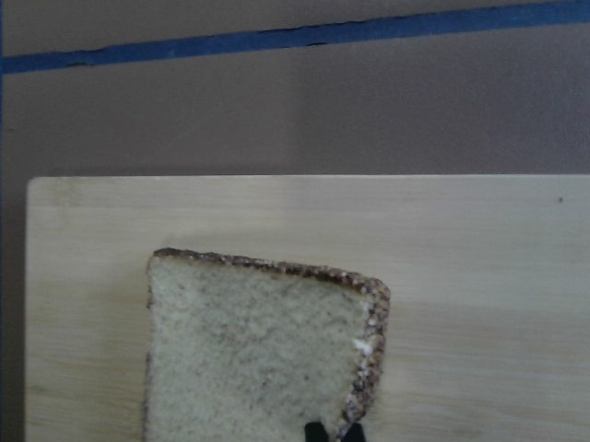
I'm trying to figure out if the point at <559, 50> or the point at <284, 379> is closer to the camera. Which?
the point at <284, 379>
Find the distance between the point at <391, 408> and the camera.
18.4 centimeters
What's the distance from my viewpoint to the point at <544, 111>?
18.6 centimeters
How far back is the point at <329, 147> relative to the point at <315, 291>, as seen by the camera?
5.5 centimeters
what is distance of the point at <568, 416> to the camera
17.0 centimeters
